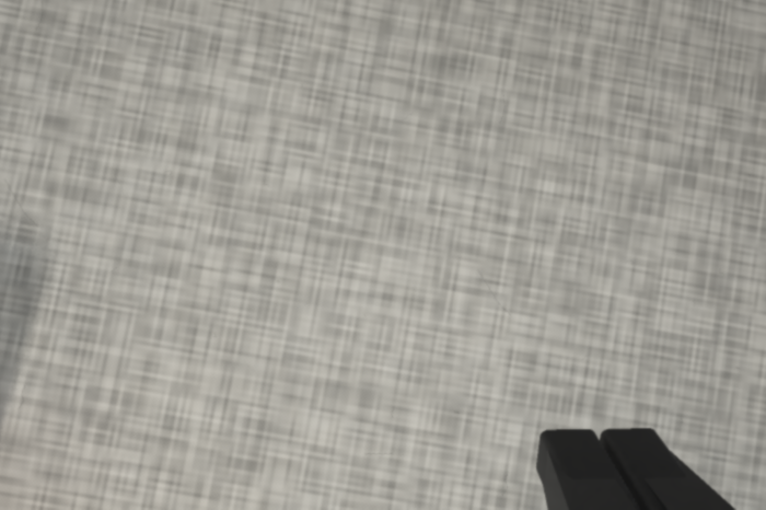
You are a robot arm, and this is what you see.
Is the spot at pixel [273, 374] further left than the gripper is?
Yes.

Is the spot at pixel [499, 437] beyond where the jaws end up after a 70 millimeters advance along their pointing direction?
Yes.

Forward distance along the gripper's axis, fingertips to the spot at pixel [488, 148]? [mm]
173

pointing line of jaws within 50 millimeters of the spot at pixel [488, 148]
Yes.

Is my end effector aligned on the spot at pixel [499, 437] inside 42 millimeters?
No.

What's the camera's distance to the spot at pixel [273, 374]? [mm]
238

